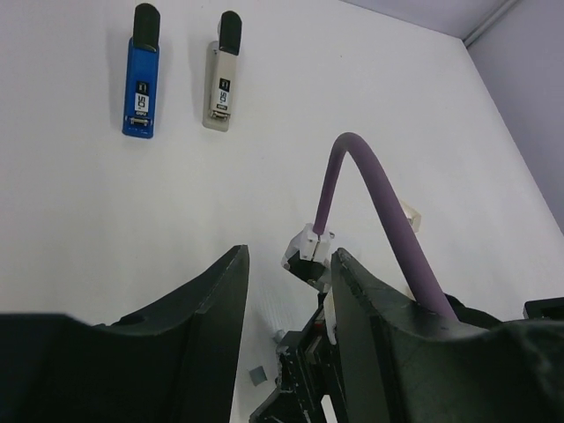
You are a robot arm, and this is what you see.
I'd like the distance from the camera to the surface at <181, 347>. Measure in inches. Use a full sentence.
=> The distance between the lens and the surface at <181, 347> is 2.5 inches.
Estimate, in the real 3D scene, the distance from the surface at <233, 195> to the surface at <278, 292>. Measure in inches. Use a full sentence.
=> The Euclidean distance from the surface at <233, 195> to the surface at <278, 292> measures 4.8 inches.
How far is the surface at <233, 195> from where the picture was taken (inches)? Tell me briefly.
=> The depth at the surface at <233, 195> is 16.0 inches.
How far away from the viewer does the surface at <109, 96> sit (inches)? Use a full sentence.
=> The estimated depth of the surface at <109, 96> from the camera is 15.3 inches.
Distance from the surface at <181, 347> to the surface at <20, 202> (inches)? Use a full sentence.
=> The distance separating the surface at <20, 202> and the surface at <181, 347> is roughly 13.0 inches.
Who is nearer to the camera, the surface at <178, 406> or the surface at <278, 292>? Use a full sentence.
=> Of the surface at <178, 406> and the surface at <278, 292>, the shallower in depth is the surface at <178, 406>.
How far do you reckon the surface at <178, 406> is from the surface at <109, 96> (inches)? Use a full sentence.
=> A straight line from the surface at <178, 406> to the surface at <109, 96> would be 15.9 inches long.
